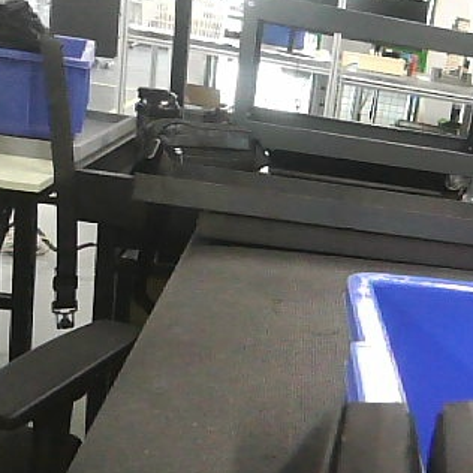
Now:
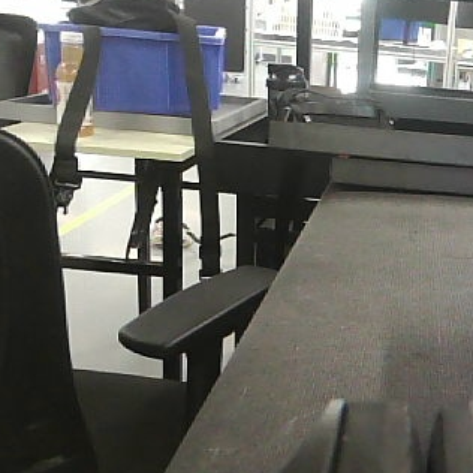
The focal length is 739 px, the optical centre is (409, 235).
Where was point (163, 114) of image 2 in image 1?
[21, 136]
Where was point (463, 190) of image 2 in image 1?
[331, 249]
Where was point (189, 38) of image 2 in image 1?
[53, 62]
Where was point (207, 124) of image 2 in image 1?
[68, 154]
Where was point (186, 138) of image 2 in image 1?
[44, 164]
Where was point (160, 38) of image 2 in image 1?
[21, 57]
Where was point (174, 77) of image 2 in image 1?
[35, 98]
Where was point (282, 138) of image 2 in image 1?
[148, 191]
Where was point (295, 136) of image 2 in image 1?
[162, 190]
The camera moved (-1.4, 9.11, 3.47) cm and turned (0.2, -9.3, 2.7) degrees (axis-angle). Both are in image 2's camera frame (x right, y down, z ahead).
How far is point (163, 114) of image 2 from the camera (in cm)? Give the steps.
In image 1: (21, 136)
Lens distortion: small
With the camera's turn undone = (21, 136) rotated by (-0.2, 9.3, -2.7) degrees = (159, 160)
Disparity in y = 160 - 114 = 46 px
Pixels from centre = 160 - 235 = -75 px
Depth = (focal length · move down - pixels from centre · move ahead) / disparity = (739 · 9.11 - (-75) · 3.47) / 46 = (6732.29 - (-260.25)) / 46 = 6992.54 / 46 = 152.0 cm
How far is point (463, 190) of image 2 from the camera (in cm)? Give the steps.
In image 1: (331, 249)
Lens distortion: small
With the camera's turn undone = (331, 249) rotated by (-0.2, 9.3, -2.7) degrees = (452, 252)
Disparity in y = 252 - 190 = 62 px
Pixels from centre = 252 - 235 = 17 px
Depth = (focal length · move down - pixels from centre · move ahead) / disparity = (739 · 9.11 - 17 · 3.47) / 62 = (6732.29 - 58.99) / 62 = 6673.3 / 62 = 107.6 cm
